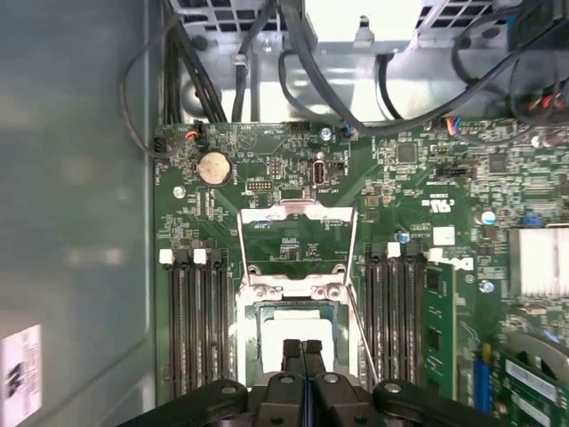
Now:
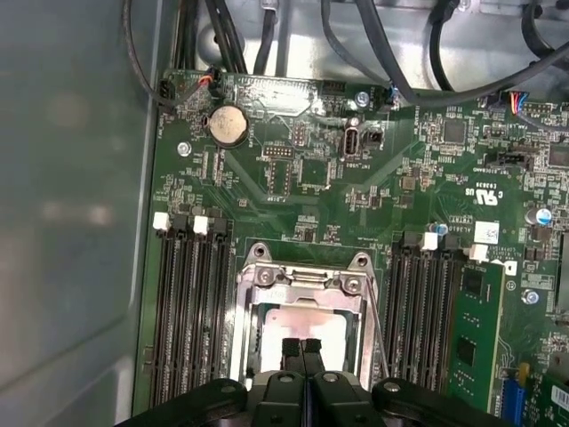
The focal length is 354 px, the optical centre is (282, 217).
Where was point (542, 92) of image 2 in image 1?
[479, 110]
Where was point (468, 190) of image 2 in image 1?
[423, 202]
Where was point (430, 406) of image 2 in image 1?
on the gripper
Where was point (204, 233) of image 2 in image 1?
[204, 263]
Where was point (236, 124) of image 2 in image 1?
[222, 166]
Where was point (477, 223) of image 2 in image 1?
[435, 229]
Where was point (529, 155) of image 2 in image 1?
[471, 166]
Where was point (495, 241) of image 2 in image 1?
[452, 242]
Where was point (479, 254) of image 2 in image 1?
[435, 256]
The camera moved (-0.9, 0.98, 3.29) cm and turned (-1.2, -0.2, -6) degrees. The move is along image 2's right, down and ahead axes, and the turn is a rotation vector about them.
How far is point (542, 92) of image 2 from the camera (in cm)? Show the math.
In image 1: (479, 110)
Lens distortion: small
With the camera's turn undone = (479, 110) rotated by (1.2, 0.2, 6) degrees = (492, 123)
Shift in x = 492 - 542 = -50 px
Pixels from centre = 492 - 282 = 210 px
Depth = (focal length × move right - pixels from centre × move ahead) / shift = (354 × (-0.9) - 210 × 3.29) / (-50) = (-318.6 - 690.9) / (-50) = -1009.5 / (-50) = 20.2 cm
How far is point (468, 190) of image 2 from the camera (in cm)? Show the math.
In image 1: (423, 202)
Lens distortion: small
With the camera's turn undone = (423, 202) rotated by (1.2, 0.2, 6) degrees = (426, 209)
Shift in x = 426 - 468 = -42 px
Pixels from centre = 426 - 282 = 144 px
Depth = (focal length × move right - pixels from centre × move ahead) / shift = (354 × (-0.9) - 144 × 3.29) / (-42) = (-318.6 - 473.76) / (-42) = -792.36 / (-42) = 18.9 cm
